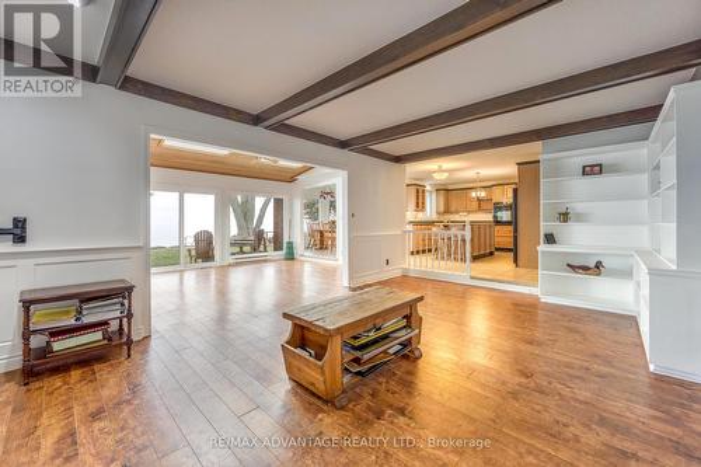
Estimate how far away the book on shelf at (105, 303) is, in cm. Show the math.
Edge pixels: (80, 304), (124, 300)
Physical size ≈ 37.8 cm
Apparent size = √((124 − 80)² + (304 − 300)²) = 44 px
Focal length ≈ 290 px
Distance from the camera = focal length × physical size ÷ apparent size = 290 × 37.8 ÷ 44 = 249.1 cm
